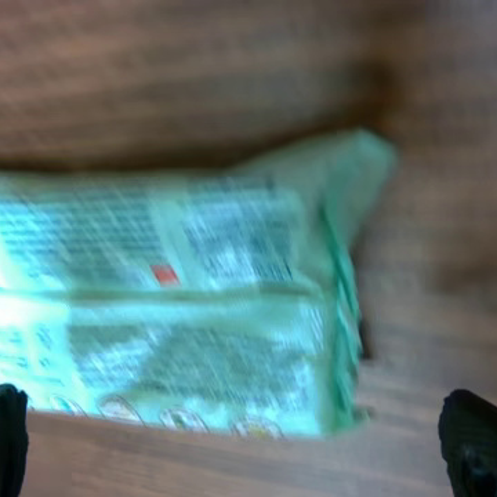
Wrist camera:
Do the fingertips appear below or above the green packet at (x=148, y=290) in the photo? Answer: In the photo, the fingertips are below the green packet at (x=148, y=290).
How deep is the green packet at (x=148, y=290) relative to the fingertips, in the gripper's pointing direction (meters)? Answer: Something like 0.018 meters.
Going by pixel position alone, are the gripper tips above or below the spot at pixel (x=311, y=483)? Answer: In the frame, the gripper tips are above the spot at pixel (x=311, y=483).
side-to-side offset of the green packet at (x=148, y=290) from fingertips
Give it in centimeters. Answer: 2.2 centimeters to the left, roughly.
